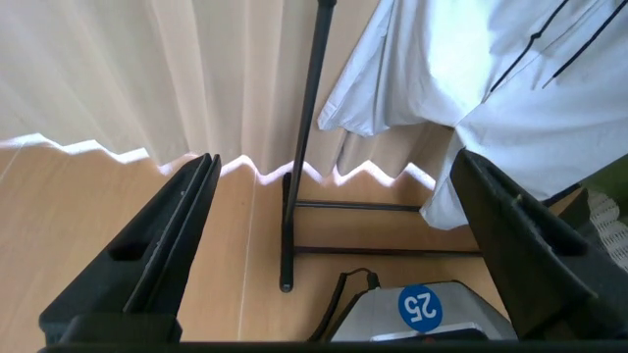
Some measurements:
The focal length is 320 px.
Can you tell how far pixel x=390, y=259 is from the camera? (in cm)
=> 110.5 centimetres or so.
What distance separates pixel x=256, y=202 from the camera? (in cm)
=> 117.0 centimetres.
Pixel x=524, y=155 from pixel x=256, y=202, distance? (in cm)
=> Just about 85.5 centimetres.
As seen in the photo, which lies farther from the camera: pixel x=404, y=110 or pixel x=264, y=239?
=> Pixel x=264, y=239, by depth.
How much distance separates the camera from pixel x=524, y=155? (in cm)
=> Somewhere near 54.4 centimetres.
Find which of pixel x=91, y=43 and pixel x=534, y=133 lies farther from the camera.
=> Pixel x=91, y=43, it's more distant.
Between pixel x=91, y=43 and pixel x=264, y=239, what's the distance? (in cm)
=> Looks like 73.9 centimetres.
